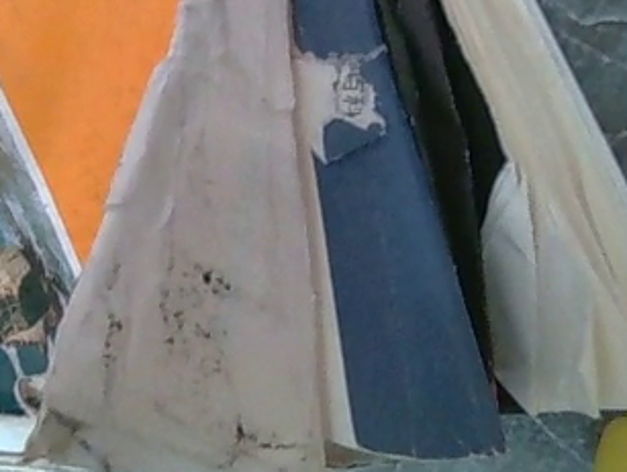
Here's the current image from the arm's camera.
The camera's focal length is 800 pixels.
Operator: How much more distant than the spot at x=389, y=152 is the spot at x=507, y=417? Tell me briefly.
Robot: 2.8 cm.
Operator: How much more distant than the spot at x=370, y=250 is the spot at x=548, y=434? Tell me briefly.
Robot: 2.4 cm.
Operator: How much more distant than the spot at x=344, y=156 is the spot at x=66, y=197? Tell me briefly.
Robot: 2.2 cm.
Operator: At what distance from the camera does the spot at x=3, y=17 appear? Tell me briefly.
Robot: Maybe 10.0 cm.
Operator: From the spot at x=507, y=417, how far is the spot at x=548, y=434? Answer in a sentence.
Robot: I'd say 0.5 cm.
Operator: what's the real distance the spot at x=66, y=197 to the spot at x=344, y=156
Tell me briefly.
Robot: Somewhere around 4.2 cm.
